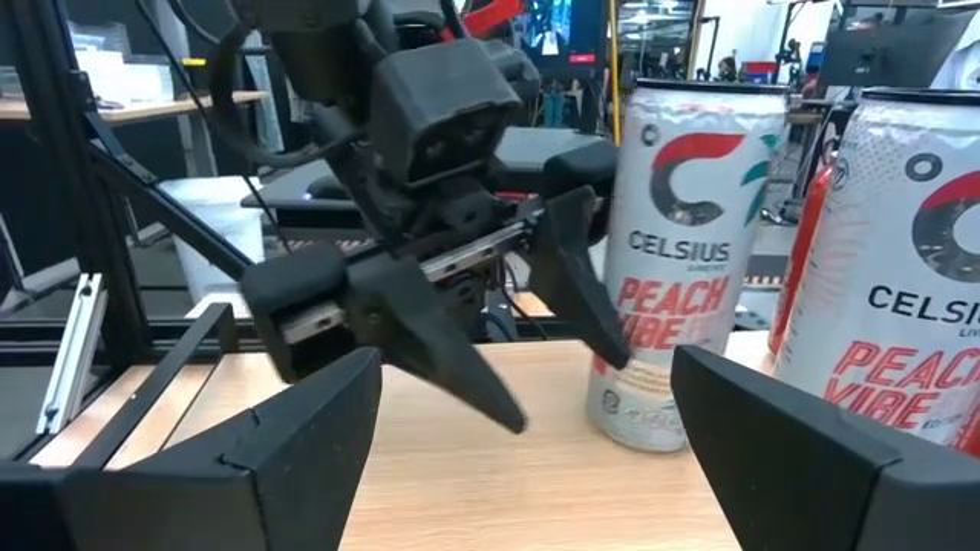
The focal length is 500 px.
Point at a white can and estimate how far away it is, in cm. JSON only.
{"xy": [702, 135], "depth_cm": 16.3}
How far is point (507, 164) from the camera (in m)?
0.894
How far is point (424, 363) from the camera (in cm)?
18.9
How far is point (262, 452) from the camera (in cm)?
6.2
